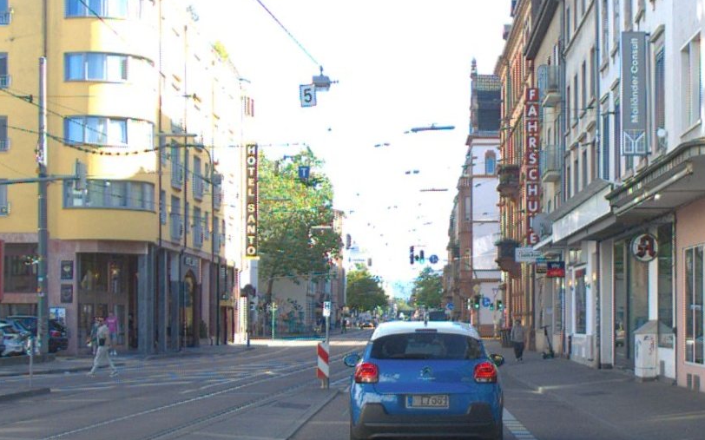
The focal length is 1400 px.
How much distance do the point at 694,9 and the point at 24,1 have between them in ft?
144

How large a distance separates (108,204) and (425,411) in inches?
2018

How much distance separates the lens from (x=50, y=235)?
64.4 m

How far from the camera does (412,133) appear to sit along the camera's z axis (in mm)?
42531

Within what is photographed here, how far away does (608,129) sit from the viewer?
39842 millimetres

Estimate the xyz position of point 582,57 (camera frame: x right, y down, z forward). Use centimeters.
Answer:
(765, -515, 4654)

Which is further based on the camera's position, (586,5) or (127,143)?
(127,143)

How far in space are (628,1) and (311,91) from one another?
1306cm

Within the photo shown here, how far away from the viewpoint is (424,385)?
574 inches

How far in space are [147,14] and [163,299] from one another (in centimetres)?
1376

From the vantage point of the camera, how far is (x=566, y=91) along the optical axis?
51.8 meters

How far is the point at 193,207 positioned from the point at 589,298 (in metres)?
37.6

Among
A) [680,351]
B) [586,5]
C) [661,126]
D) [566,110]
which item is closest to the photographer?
[680,351]

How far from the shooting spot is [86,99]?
6440 centimetres

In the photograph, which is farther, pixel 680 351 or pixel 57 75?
pixel 57 75

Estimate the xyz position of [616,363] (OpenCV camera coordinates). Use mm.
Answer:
(7325, 3780, 38292)

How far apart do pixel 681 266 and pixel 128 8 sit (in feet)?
136

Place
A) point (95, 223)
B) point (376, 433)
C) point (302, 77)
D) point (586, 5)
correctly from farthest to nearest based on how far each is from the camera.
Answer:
point (95, 223) → point (586, 5) → point (302, 77) → point (376, 433)

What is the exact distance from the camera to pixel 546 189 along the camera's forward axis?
60302mm

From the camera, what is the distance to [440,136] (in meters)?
52.7

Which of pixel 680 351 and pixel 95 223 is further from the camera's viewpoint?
pixel 95 223

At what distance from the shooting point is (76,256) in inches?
2535

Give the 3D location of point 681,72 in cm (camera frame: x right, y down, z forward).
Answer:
(678, -291, 2862)
